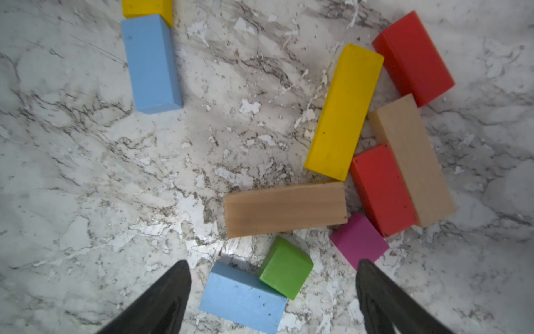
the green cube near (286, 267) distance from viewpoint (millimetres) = 139
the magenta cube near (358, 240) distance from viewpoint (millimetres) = 139
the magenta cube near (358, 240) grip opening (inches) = 1.2
